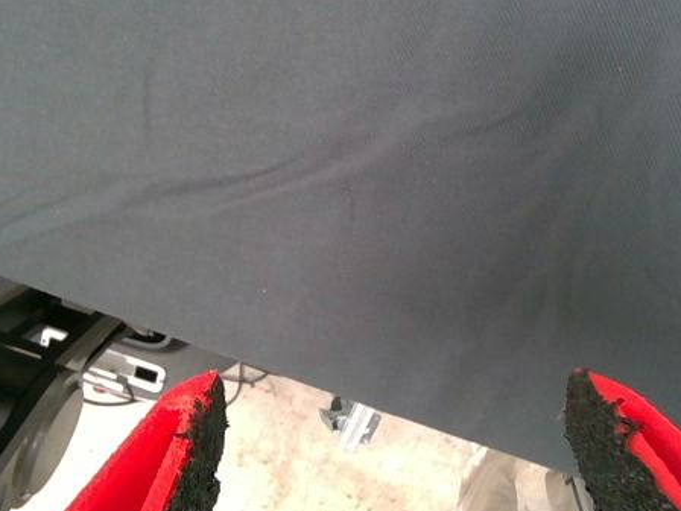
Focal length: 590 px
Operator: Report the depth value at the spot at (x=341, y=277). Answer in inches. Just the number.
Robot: 8.9
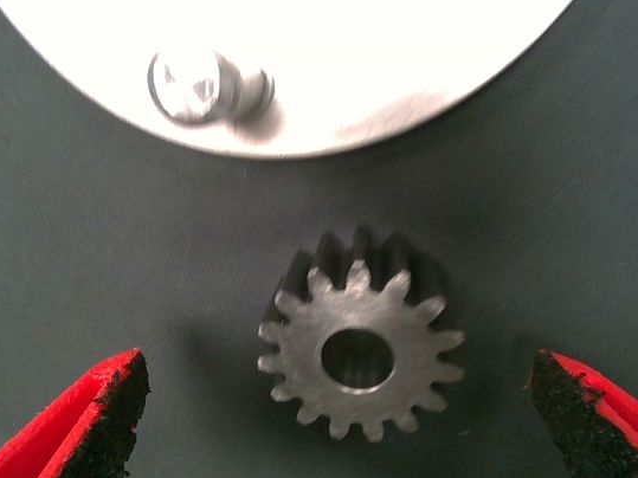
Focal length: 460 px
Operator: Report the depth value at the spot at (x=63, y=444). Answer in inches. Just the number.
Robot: 2.6
